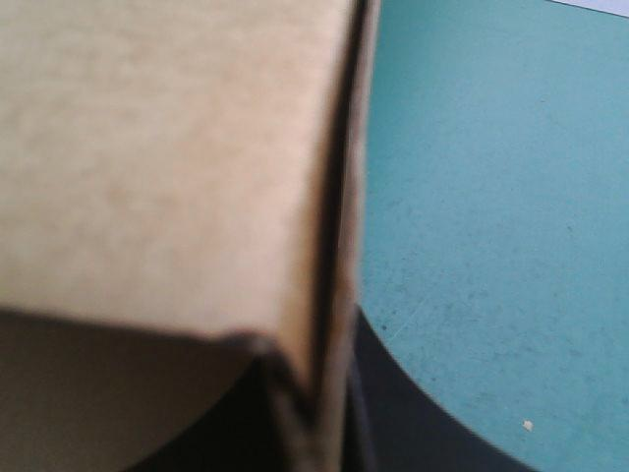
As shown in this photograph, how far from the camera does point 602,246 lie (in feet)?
0.831

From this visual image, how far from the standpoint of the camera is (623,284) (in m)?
0.242

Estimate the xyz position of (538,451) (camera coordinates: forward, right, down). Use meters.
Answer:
(0.201, 0.092, 0.098)

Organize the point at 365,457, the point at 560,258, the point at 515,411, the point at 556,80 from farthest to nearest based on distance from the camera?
1. the point at 556,80
2. the point at 560,258
3. the point at 515,411
4. the point at 365,457

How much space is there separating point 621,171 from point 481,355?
145 mm

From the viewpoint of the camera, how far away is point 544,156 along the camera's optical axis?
286 millimetres

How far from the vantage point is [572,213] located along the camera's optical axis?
264mm

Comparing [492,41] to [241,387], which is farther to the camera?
[492,41]

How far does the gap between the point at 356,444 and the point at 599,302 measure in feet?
0.707

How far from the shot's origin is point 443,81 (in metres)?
0.322

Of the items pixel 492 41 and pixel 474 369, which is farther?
pixel 492 41

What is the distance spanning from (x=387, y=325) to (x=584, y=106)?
0.645 feet

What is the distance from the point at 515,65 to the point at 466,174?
0.104 metres

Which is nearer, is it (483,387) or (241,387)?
(241,387)

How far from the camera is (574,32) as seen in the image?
347mm

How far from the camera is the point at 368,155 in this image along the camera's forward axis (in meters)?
0.287

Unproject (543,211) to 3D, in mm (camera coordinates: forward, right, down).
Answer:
(265, 125, -1)

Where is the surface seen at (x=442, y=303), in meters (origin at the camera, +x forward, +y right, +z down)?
(0.237, 0.063, 0.044)

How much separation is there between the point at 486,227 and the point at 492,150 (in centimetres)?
5.5

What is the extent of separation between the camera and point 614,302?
0.776ft

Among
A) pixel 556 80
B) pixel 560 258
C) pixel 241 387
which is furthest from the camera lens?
pixel 556 80

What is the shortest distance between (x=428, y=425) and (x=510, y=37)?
13.25 inches

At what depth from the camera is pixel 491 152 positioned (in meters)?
0.288
